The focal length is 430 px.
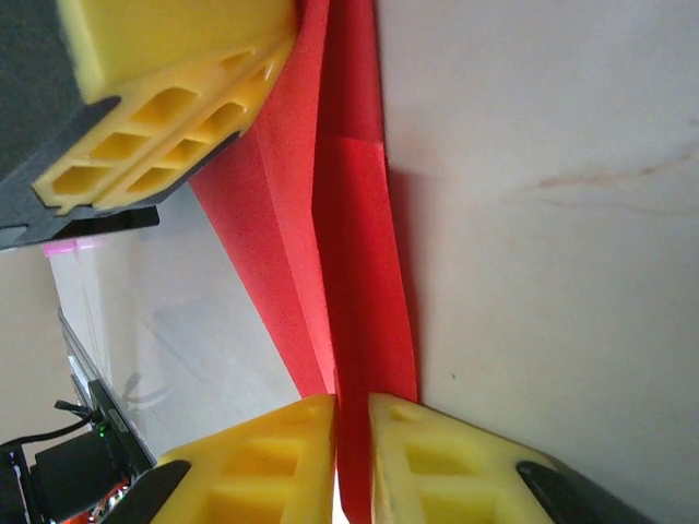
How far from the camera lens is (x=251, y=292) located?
0.12 meters

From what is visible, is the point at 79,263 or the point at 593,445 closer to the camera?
the point at 593,445

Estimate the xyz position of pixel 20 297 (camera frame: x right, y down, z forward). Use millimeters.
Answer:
(-442, 48, 574)

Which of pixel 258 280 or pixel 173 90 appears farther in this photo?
pixel 258 280

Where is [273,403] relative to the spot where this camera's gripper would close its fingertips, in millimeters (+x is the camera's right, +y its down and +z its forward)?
(-25, 12, 45)

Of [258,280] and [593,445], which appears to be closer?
[593,445]

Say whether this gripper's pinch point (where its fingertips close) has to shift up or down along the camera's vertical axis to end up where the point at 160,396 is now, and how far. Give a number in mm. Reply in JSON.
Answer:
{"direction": "down", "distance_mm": 47}

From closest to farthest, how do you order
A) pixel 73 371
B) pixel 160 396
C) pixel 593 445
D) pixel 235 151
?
1. pixel 593 445
2. pixel 235 151
3. pixel 160 396
4. pixel 73 371

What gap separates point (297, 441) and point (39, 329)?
2.240 ft

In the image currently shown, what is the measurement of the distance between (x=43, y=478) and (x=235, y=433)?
0.38m

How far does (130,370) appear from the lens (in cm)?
30.8

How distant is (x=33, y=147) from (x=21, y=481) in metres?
0.39

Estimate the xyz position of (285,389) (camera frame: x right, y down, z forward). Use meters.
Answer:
(-0.019, 0.038, 0.130)

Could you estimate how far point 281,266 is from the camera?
0.11 metres

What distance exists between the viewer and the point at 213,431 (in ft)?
0.63

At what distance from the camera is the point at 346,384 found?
89mm

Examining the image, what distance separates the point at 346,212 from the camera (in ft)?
0.27

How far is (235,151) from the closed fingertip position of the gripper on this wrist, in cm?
7.3

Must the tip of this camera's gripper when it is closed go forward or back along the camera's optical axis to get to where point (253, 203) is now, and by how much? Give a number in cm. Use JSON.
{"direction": "forward", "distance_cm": 1.8}

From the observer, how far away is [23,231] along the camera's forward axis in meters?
0.09

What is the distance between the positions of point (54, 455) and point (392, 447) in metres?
0.40

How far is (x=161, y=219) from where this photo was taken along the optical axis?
182 mm

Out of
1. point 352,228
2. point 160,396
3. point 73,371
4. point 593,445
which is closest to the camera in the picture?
point 593,445

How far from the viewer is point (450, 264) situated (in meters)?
0.07

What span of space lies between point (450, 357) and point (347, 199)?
0.114 ft

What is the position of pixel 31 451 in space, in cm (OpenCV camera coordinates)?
(-27.6, 16.5, 37.1)
